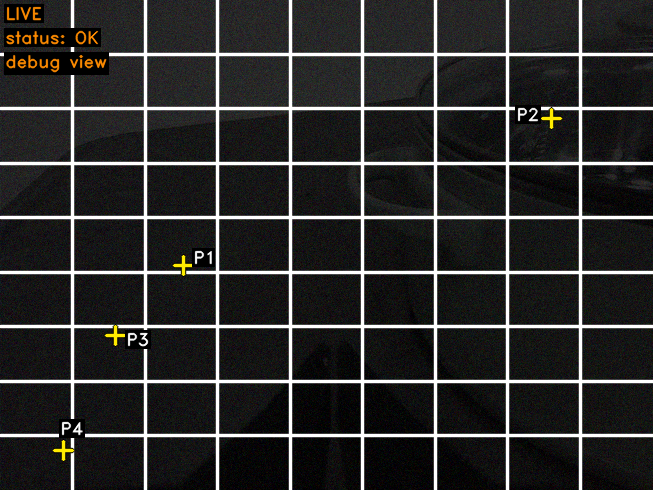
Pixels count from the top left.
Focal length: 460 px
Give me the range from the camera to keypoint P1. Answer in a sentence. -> Its depth is about 396 mm.
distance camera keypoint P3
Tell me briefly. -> About 328 mm from the camera.
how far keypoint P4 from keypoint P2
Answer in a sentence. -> It comes to 356 mm.
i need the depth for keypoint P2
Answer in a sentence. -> The depth is 311 mm.
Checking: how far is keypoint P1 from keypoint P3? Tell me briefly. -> Roughly 85 mm.
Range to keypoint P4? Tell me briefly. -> Around 253 mm.
